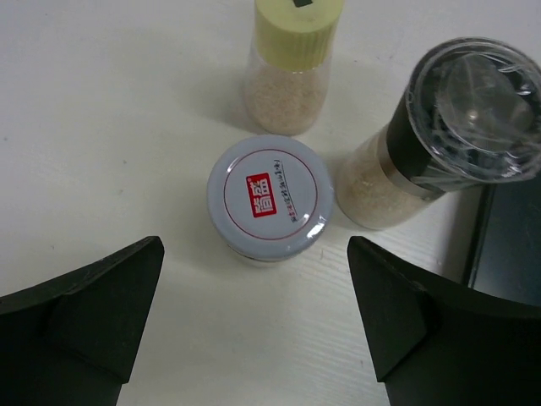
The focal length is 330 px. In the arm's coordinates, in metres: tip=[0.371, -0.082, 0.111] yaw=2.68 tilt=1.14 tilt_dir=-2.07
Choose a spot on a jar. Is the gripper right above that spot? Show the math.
Jar: pixel (269, 186)
Where the gripper would land: (253, 244)
Gap right in the image ≈ 0.008 m
Gap up in the image ≈ 0.027 m
Image right, in the arm's axes = (cos(yaw), sin(yaw)) = (cos(2.68), sin(2.68)) = (-0.895, 0.445)
Image up, in the arm's axes = (-sin(yaw), cos(yaw)) = (-0.445, -0.895)
Move = gap right * image right + gap up * image up = 0.008 * (-0.895, 0.445) + 0.027 * (-0.445, -0.895) = (-0.019, -0.021) m
Target = tip + move = (0.371, -0.082) + (-0.019, -0.021) = (0.352, -0.103) m
Distance to move = sqrt((-0.019)^2 + (-0.021)^2) = 0.028 m
Lined up (within 0.02 m)? 0.028 >= 0.02, so no
